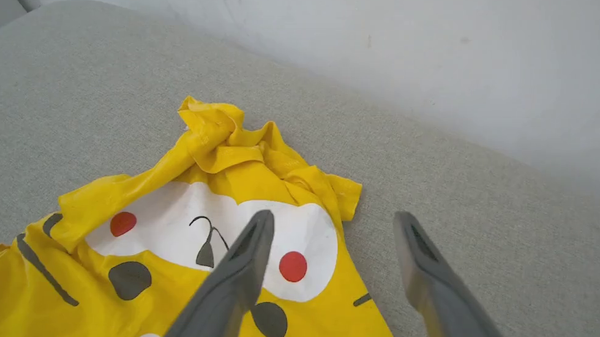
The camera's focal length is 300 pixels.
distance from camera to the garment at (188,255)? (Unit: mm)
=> Close to 231 millimetres.
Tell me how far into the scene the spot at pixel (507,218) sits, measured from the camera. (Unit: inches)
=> About 9.6 inches.
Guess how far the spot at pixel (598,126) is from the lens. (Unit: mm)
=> Estimated at 324 millimetres.
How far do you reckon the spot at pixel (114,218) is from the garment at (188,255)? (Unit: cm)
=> Roughly 7.1 centimetres.
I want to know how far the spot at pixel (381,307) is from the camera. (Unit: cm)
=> It's 20.9 centimetres away.
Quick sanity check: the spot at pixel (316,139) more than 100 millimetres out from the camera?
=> yes
